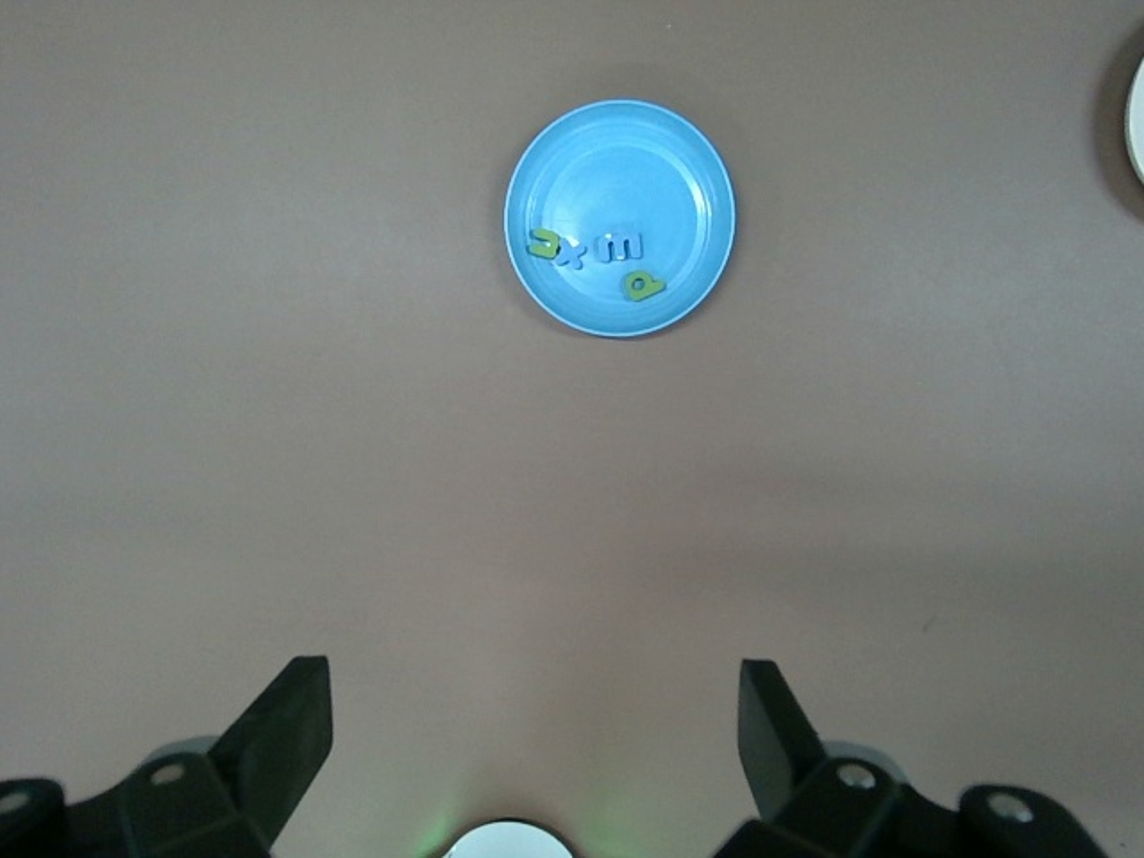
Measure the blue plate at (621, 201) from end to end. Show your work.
Real size ≈ 20.1 cm
Edges: (619, 100), (619, 336)
Size in pixels = 336 − 100 = 236 px
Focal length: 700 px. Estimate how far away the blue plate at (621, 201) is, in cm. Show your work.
Depth = focal length × real size / size in pixels = 700 × 20.1 / 236 = 59.6 cm
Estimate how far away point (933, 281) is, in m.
0.622
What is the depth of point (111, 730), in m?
0.705
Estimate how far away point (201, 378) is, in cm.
65.4
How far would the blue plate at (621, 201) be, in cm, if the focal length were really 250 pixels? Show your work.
Depth = focal length × real size / size in pixels = 250 × 20.1 / 236 = 21.3 cm
